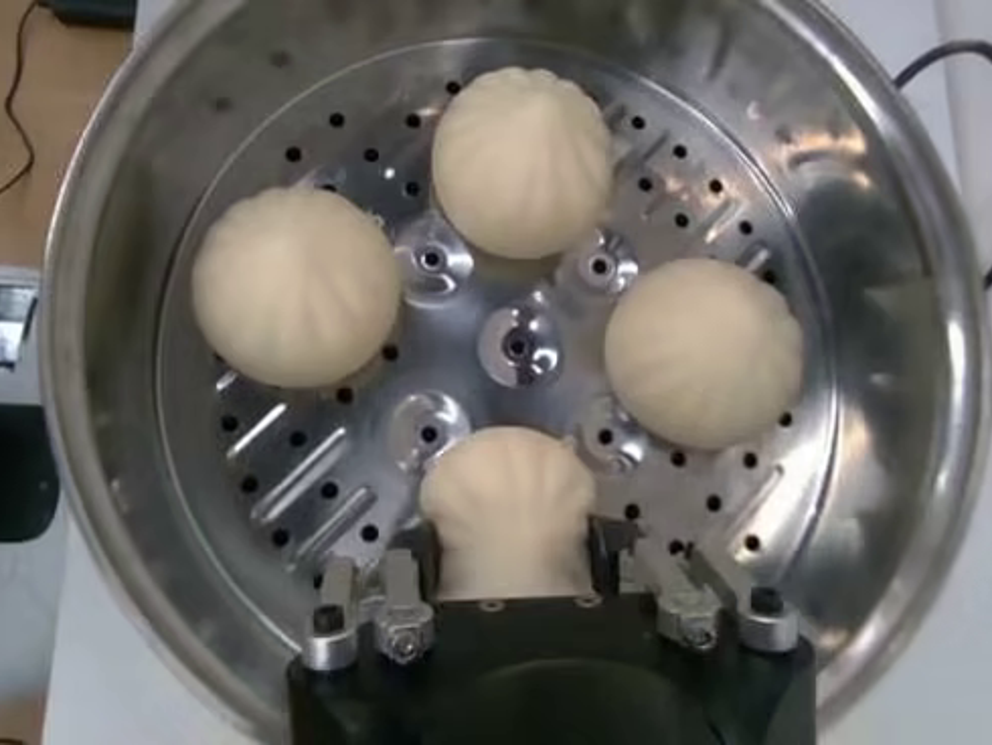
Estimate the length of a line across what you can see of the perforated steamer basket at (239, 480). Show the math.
True size ≈ 29.0 cm
Opposite edges: (45, 370), (984, 370)
Size in the image = 984 - 45 = 939 px
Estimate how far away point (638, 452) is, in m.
0.27
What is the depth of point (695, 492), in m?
0.27
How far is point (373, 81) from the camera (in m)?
0.29
